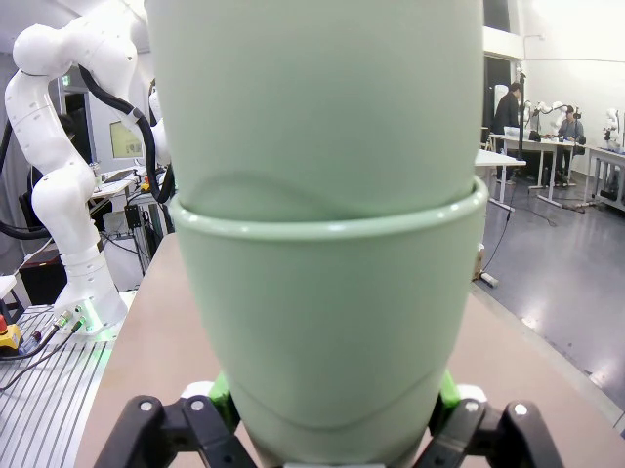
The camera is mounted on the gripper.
camera to pixel <95, 239> distance pls
Give it in m. A rough figure will do. Digits only. Answer: 0.7
How distant is pixel <329, 454> from pixel <95, 239>? Give it in m. A rough figure will do. Digits only. Answer: 0.8
what's the real distance pixel <104, 145> to pixel <523, 60>
Give it in m. A rough figure will do. Digits only. Answer: 7.8
